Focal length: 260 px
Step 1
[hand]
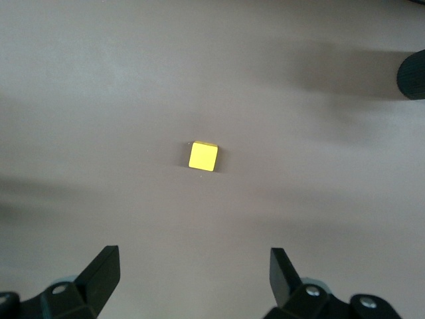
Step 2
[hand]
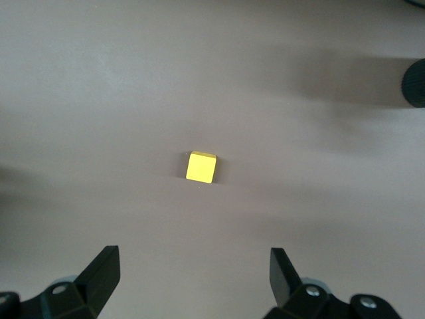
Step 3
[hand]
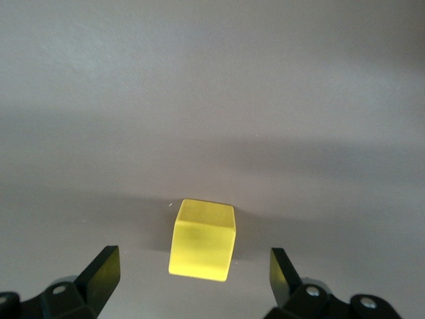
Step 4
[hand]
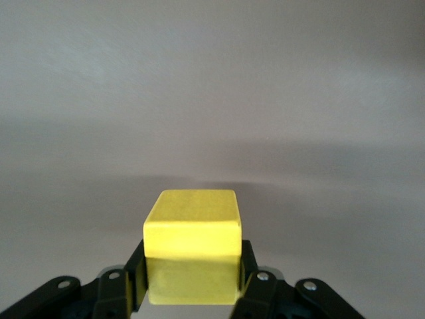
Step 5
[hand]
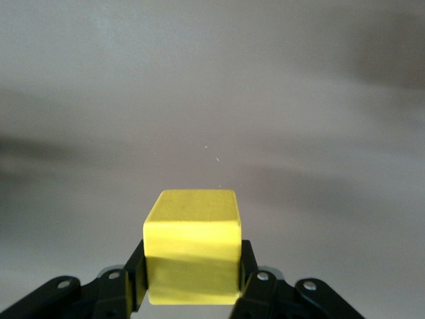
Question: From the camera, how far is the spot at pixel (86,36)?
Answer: about 15.8 inches

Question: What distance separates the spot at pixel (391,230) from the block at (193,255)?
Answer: about 19.1 inches

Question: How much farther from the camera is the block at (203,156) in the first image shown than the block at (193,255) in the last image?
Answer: 14.9 inches

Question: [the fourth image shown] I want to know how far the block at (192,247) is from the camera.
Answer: about 5.1 inches

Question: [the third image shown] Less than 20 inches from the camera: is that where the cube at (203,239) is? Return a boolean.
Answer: true

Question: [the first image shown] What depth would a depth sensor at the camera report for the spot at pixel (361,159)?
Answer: about 22.0 inches

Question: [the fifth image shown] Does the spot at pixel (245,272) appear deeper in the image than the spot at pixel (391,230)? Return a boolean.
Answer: false

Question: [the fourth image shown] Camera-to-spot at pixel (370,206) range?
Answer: about 9.6 inches

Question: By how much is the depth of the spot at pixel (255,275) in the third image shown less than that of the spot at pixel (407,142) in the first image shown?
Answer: 11.2 inches

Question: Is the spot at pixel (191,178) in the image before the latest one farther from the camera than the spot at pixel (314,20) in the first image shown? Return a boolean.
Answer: false

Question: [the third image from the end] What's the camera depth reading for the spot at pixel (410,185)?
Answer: about 9.5 inches

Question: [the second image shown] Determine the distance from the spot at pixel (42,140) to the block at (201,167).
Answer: about 13.3 inches

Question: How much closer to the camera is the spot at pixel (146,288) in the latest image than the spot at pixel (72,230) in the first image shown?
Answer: 17.5 inches

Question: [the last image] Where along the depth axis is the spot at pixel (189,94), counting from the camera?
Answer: about 16.4 inches

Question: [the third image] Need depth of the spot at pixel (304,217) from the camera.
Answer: about 9.9 inches

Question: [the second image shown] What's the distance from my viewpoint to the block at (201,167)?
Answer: about 19.2 inches

